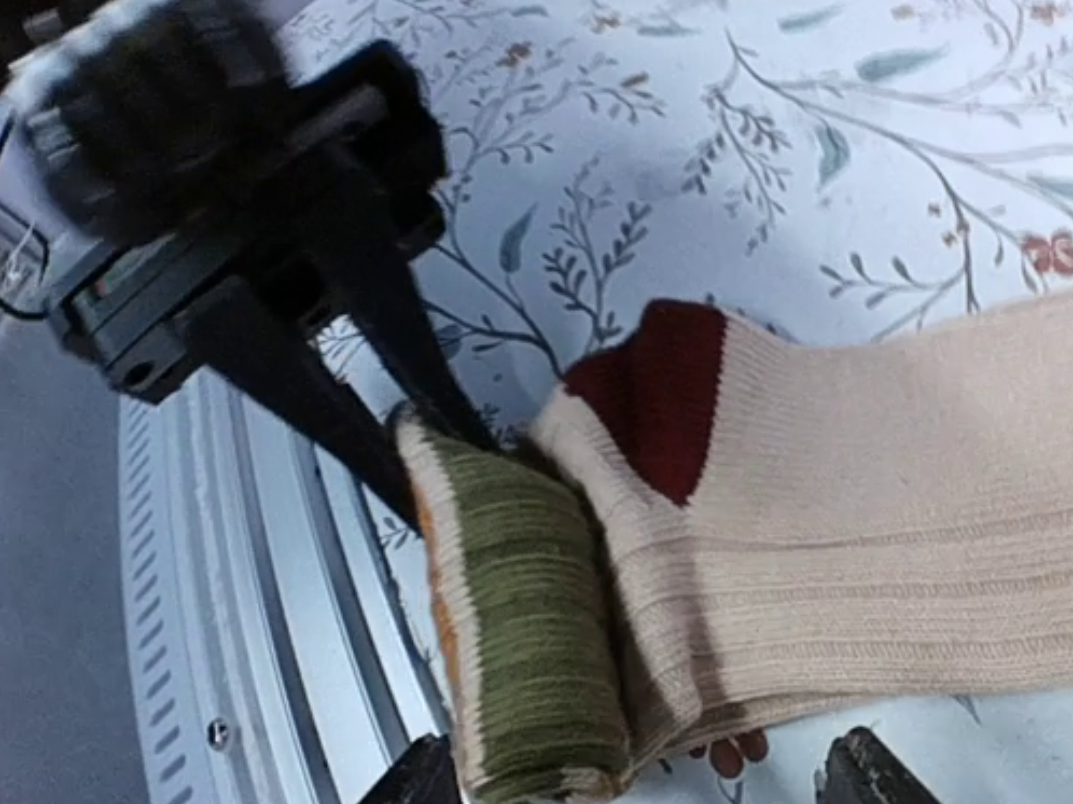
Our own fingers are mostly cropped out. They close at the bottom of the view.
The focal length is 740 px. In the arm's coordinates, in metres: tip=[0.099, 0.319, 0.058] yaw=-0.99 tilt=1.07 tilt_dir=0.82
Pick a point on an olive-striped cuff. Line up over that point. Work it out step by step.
Olive-striped cuff: at (522, 624)
Going straight down, the gripper lands at: (741, 777)
Gap right in the image ≈ -0.027 m
Gap up in the image ≈ 0.027 m
Image right, in the arm's axes = (cos(yaw), sin(yaw)) = (cos(-0.99), sin(-0.99)) = (0.549, -0.836)
Image up, in the arm's axes = (-sin(yaw), cos(yaw)) = (0.836, 0.549)
Move = gap right × image right + gap up × image up = -0.027 × (0.549, -0.836) + 0.027 × (0.836, 0.549) = (0.008, 0.037) m
New position = tip + move = (0.099, 0.319) + (0.008, 0.037) = (0.107, 0.356) m
Length of the move = √(0.008² + 0.037²) = 0.038 m
Lined up already (within 0.02 m)? 0.038 ≥ 0.02, so no
